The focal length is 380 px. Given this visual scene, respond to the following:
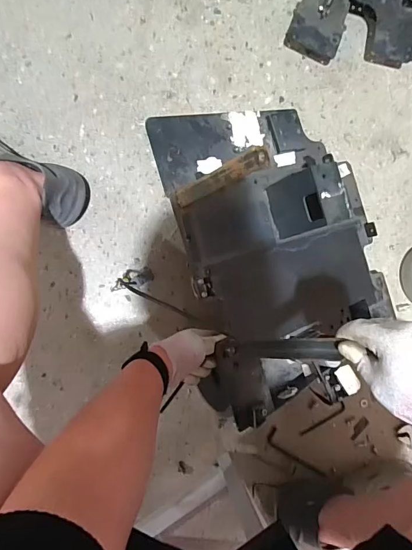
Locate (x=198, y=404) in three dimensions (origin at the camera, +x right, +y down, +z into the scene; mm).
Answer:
(-15, 250, 753)

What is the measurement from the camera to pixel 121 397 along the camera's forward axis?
403mm

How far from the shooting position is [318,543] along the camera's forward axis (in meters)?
0.66

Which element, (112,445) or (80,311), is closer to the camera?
(112,445)

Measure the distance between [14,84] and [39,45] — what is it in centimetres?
9.2

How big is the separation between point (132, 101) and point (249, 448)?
28.28 inches

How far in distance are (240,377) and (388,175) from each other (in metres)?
0.56

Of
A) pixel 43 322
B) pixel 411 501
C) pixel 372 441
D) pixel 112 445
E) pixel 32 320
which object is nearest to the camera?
pixel 112 445

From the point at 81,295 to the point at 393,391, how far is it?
1.821ft

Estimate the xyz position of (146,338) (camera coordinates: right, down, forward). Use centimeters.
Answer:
(-11.4, 12.1, 73.5)

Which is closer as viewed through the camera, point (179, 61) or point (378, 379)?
point (378, 379)

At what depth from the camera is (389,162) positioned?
0.83 metres

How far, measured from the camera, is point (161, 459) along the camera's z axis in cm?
73.2

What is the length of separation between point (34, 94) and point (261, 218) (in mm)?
504

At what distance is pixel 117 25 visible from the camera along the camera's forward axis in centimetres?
74.4

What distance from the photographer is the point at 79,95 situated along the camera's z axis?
73.7 cm

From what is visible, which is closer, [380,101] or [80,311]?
[80,311]

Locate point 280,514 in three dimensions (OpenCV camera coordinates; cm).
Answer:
(14.0, 45.0, 74.2)

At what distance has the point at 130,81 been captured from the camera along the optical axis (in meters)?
0.75

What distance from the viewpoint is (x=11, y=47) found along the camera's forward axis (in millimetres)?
720

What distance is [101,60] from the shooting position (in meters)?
0.74

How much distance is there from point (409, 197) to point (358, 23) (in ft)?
1.31

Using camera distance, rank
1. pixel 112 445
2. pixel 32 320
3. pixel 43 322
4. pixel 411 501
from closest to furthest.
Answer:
pixel 112 445, pixel 32 320, pixel 411 501, pixel 43 322
